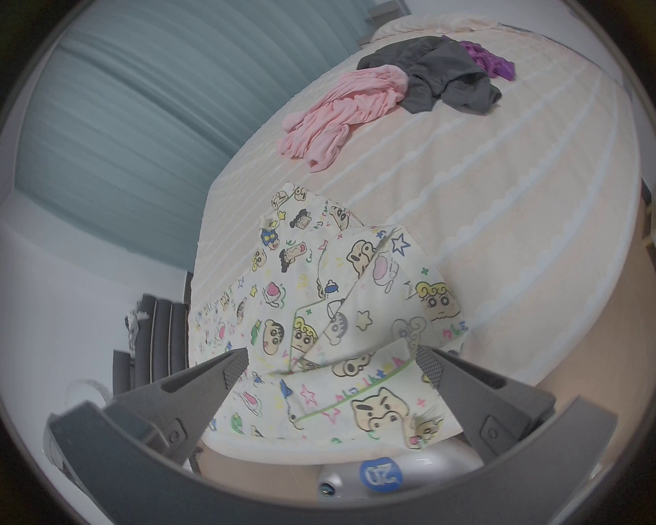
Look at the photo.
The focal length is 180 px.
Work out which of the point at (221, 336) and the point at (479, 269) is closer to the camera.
point at (479, 269)
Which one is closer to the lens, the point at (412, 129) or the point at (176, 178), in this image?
point at (412, 129)
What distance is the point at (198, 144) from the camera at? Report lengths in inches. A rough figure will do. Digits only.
41
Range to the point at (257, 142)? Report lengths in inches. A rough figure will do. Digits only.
31
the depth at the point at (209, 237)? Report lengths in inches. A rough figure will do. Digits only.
25
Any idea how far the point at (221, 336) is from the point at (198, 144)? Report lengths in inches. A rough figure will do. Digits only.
60
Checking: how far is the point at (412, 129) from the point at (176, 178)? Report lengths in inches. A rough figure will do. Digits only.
70
